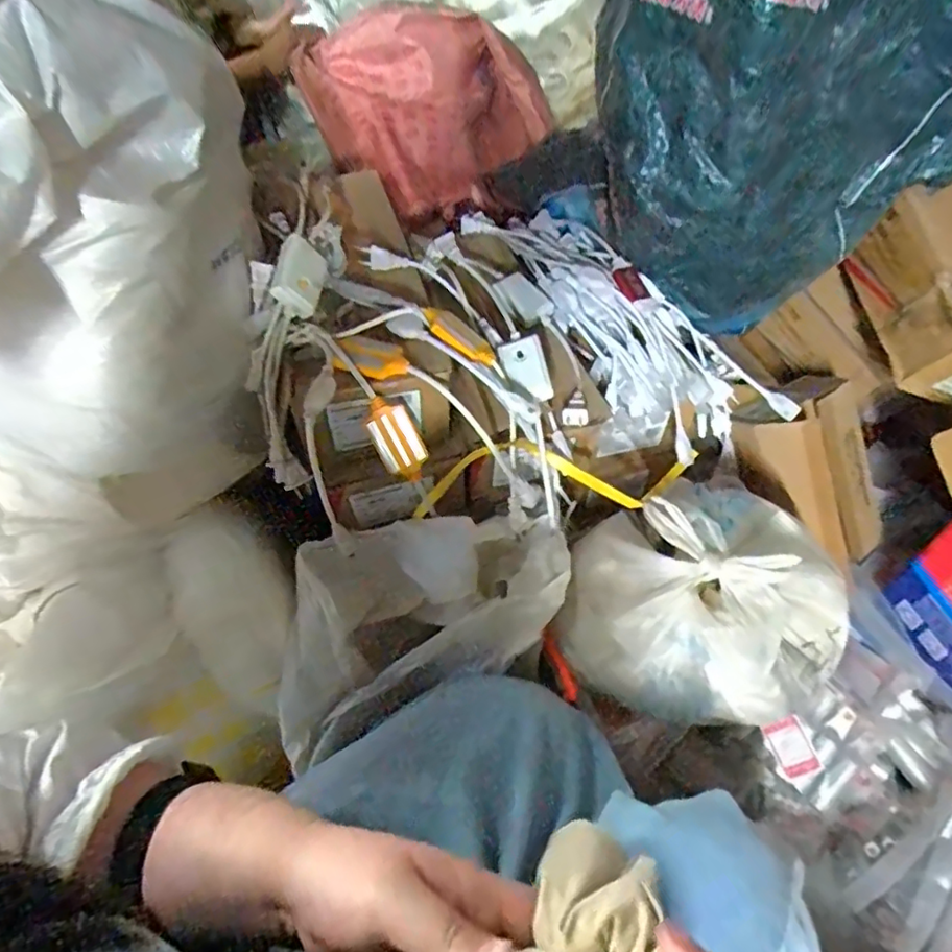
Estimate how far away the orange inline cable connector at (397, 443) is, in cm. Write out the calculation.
Edge pixels: (374, 397), (418, 479)
Actual size ≈ 9.0 cm
Size in pixels = sqrt((418 - 374)^2 + (479 - 397)^2) = 93 px
Focal length ≈ 620 px
Depth = focal length * actual size / size in pixels = 620 * 9.0 / 93 = 60.0 cm
